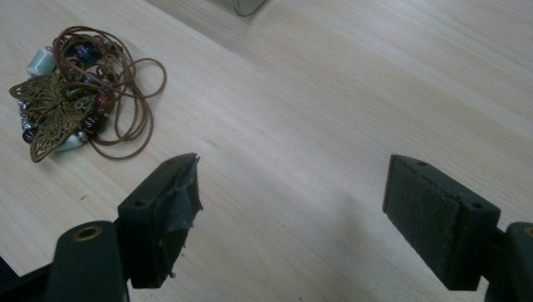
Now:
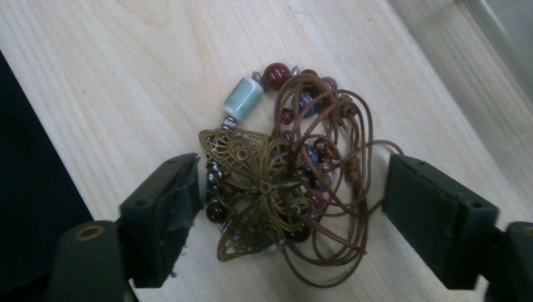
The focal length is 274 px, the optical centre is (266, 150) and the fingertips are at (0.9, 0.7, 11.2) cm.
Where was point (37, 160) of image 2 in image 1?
out of view
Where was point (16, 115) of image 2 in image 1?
out of view
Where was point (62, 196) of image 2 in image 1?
out of view
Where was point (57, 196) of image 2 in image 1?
out of view
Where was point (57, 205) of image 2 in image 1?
out of view
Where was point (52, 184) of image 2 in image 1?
out of view
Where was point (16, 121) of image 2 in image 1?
out of view
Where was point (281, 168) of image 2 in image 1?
[65, 85]
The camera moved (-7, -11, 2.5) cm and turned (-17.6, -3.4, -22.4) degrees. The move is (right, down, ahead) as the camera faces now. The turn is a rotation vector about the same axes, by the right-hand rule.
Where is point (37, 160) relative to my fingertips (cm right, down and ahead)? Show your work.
Match in image 1: out of view, so can't triangulate
Depth ≈ 14.7 cm
Right of the camera = (x - centre x) × depth / focal length = (37 - 266) × 14.7 / 274 = -12.3 cm
Down from the camera = (y - centre y) × depth / focal length = (160 - 150) × 14.7 / 274 = 0.5 cm
From the fingertips = (right, down, depth) - fingertips = (-12.3, 0.5, 14.7) - (0.9, 0.7, 11.2) = (-13.2, -0.2, 3.5) cm
Would closing now pinch that exact spot? no
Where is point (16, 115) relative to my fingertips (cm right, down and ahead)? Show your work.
Match in image 1: out of view, so can't triangulate
Depth ≈ 14.5 cm
Right of the camera = (x - centre x) × depth / focal length = (16 - 266) × 14.5 / 274 = -13.2 cm
Down from the camera = (y - centre y) × depth / focal length = (115 - 150) × 14.5 / 274 = -1.9 cm
From the fingertips = (right, down, depth) - fingertips = (-13.2, -1.9, 14.5) - (0.9, 0.7, 11.2) = (-14.1, -2.6, 3.3) cm
Would closing now pinch that exact spot? no
